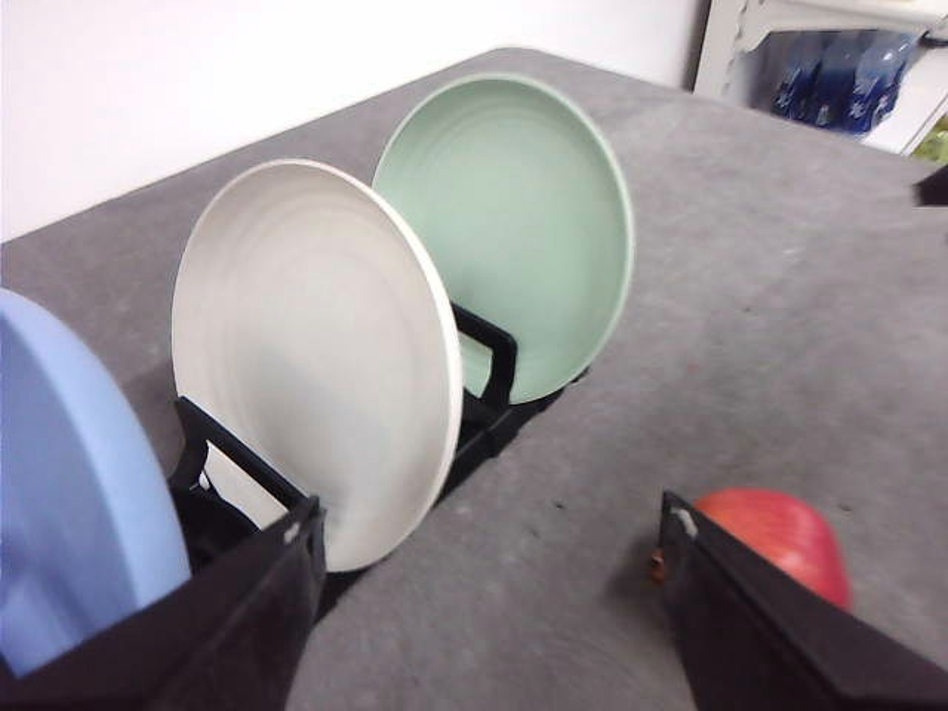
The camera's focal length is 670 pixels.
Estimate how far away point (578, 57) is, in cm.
118.9
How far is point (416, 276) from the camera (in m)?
0.306
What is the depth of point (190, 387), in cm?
40.4
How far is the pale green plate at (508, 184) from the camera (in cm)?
42.8
